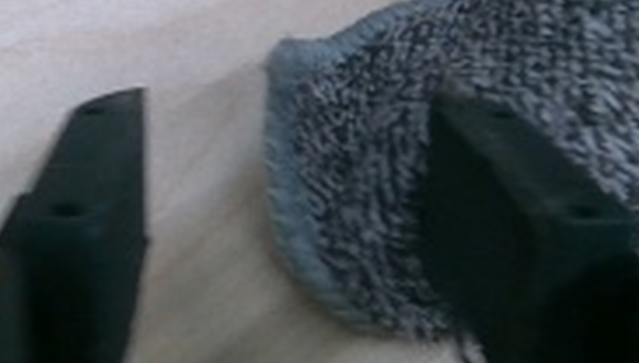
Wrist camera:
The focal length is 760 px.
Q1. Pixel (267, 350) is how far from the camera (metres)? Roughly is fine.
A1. Depth: 0.12 metres.

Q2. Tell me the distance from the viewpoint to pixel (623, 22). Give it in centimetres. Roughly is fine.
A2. Approximately 11 centimetres.

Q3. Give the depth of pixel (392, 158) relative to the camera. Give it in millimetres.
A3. It's 101 millimetres away.

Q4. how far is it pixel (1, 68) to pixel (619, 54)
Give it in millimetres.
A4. Roughly 93 millimetres.

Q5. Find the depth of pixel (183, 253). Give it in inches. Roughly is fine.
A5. That's 5 inches.

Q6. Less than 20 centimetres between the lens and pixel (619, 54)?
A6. yes

